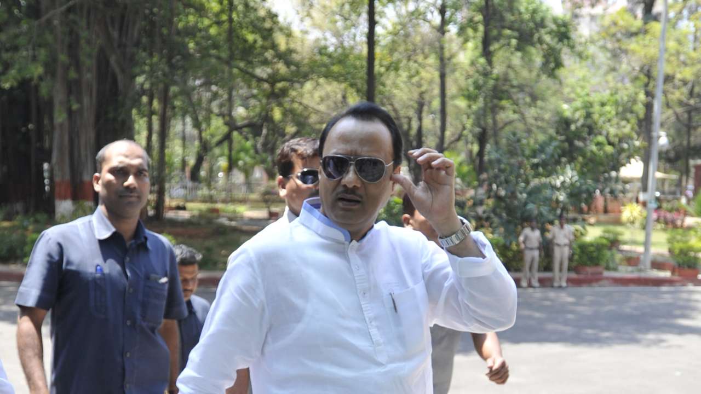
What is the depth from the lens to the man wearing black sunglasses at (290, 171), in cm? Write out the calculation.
Edge pixels: (293, 138), (297, 216)
Physical size across the view ≈ 34.2 cm
Size in pixels = √((297 − 293)² + (216 − 138)²) = 78 px
Focal length ≈ 810 px
Depth = focal length × physical size ÷ size in pixels = 810 × 34.2 ÷ 78 = 355.2 cm
